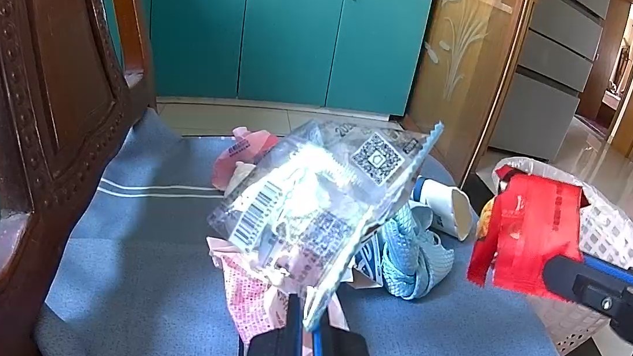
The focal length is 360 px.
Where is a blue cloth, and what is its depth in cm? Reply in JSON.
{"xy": [137, 314], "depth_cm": 23.4}
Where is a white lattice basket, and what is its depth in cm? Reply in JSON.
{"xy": [610, 236], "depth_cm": 40.0}
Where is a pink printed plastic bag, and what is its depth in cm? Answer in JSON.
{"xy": [249, 144], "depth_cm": 34.3}
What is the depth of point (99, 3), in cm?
24.0
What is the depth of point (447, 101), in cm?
135.8
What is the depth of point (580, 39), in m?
1.30
